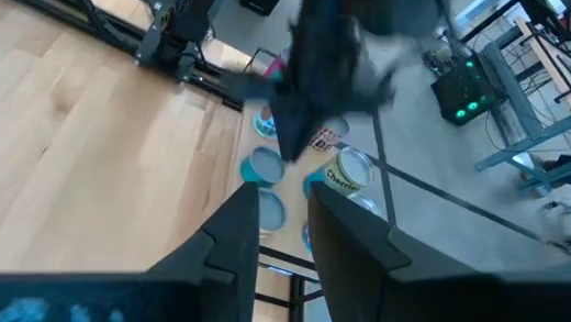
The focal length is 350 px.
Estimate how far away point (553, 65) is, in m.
3.083
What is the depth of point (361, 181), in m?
0.527
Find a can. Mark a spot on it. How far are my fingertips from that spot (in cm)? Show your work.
Where the fingertips would meet: pixel (279, 198), depth ≈ 10.9 cm
Can: pixel (261, 164), depth ≈ 53.6 cm
Forward = object depth - fingertip depth = 53.6 - 10.9 = 42.7 cm
Right of the fingertips ≈ 1.5 cm
Down from the fingertips ≈ 2.0 cm
Straight-line distance = √(forward² + right² + down²) = √(42.7² + 1.5² + 2.0²) = 42.8 cm
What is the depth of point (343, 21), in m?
0.301
